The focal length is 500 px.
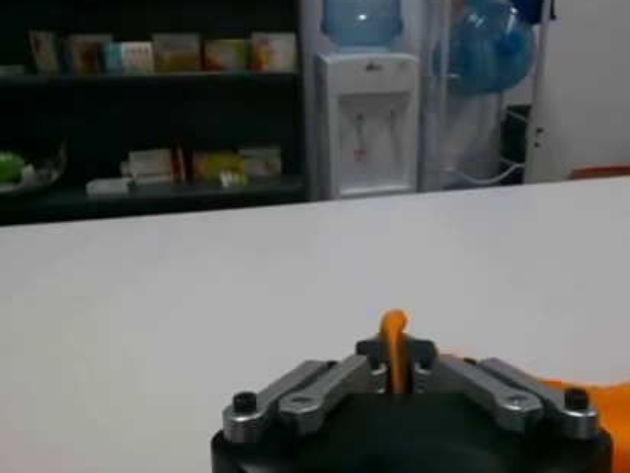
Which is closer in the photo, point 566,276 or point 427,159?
point 566,276

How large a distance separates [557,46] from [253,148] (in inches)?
48.95

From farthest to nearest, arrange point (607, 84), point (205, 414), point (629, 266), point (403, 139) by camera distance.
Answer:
point (607, 84), point (403, 139), point (629, 266), point (205, 414)

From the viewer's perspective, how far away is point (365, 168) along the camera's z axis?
1629mm

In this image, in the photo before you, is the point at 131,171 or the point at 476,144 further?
the point at 476,144

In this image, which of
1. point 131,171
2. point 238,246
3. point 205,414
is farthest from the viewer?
point 131,171

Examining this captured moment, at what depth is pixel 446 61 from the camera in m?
1.55

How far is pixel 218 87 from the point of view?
1801mm

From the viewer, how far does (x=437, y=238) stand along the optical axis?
1.726ft

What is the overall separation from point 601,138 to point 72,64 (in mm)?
2044

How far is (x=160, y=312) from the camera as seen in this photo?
42.8 centimetres

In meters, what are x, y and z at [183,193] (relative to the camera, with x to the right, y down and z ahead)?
(-0.421, -0.141, 1.687)

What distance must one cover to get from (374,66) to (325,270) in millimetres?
1147

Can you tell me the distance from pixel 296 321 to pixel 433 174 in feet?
5.20

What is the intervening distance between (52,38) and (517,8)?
148.5cm

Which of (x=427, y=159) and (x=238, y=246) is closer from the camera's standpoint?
(x=238, y=246)

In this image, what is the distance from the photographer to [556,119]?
1992mm

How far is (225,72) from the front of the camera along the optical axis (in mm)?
1563

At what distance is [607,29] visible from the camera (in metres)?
1.86

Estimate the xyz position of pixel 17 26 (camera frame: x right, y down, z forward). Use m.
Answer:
(-0.946, -0.671, 1.697)

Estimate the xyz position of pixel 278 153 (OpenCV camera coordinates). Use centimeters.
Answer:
(-12.5, -29.5, 181.0)

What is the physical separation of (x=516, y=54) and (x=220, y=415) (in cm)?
144.2

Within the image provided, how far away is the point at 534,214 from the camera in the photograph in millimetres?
573
